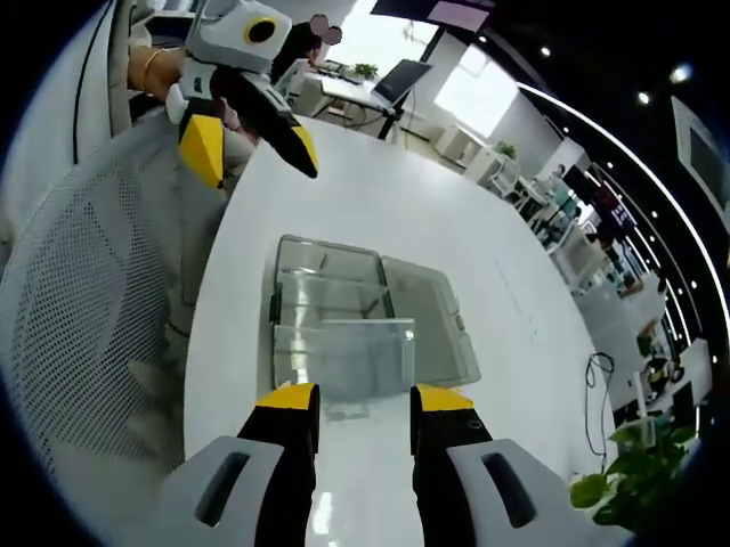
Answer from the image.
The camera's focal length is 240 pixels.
Prompt: is point column 451, row 194 further away than 140 centimeters from cam
(yes/no)
Response: No.

Prompt: When you look at this picture and think about how far things are from the camera, which would you say is nearer, point column 476, row 125 or point column 427, row 209?
Response: Point column 427, row 209.

Prompt: What's the z-distance of point column 487, row 205 from the camera, in centimetres?
Response: 81.9 centimeters.

